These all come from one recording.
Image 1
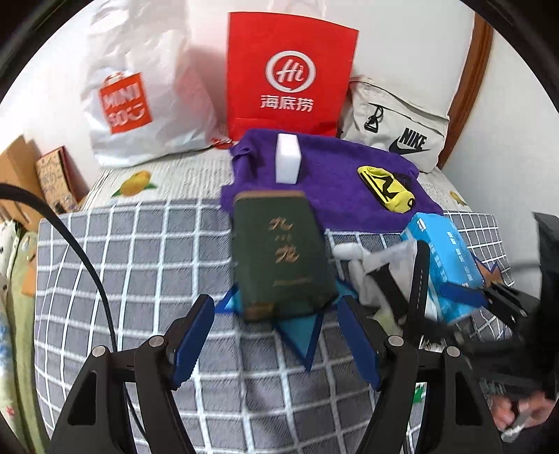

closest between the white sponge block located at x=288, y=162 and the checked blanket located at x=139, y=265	the checked blanket
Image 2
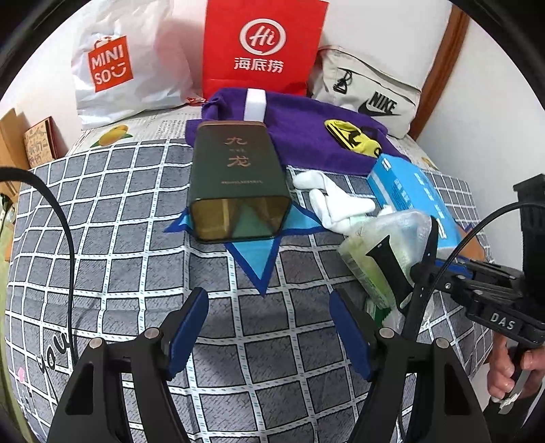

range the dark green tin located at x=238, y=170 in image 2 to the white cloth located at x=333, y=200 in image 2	101 millimeters
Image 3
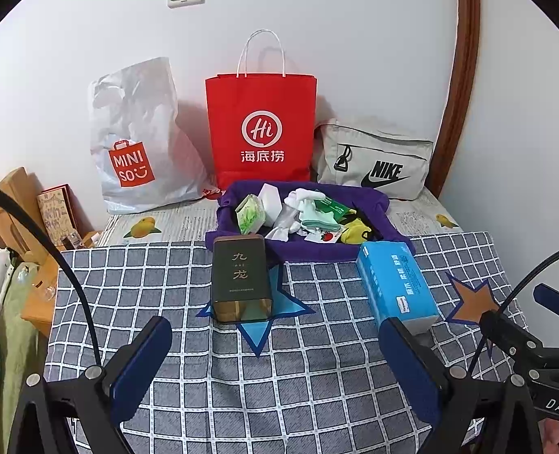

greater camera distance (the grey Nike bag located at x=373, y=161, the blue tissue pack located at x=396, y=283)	the grey Nike bag
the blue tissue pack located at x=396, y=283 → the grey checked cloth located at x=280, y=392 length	220 millimeters
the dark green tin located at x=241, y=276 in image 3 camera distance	322 millimeters
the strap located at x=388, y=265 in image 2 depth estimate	153 millimeters
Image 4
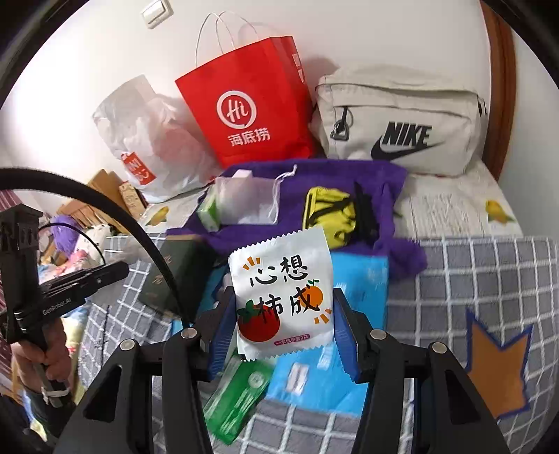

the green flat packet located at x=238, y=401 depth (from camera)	184 millimeters
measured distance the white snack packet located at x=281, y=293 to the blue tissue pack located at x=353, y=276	110 millimeters
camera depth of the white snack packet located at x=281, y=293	106 millimeters
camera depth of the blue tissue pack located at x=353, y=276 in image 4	194 millimeters
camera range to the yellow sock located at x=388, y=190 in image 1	314 millimeters
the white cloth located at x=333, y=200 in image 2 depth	203 millimeters
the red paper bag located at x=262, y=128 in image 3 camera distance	504 millimeters
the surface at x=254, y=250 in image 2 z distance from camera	194 millimeters
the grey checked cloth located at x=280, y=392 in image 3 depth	257 millimeters
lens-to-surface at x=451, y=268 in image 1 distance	196 millimeters
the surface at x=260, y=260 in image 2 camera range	188 millimeters
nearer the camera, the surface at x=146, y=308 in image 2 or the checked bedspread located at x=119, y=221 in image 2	the surface at x=146, y=308 in image 2
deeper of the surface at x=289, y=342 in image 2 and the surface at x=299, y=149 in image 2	the surface at x=299, y=149 in image 2
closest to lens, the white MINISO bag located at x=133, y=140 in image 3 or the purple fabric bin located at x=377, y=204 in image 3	the white MINISO bag
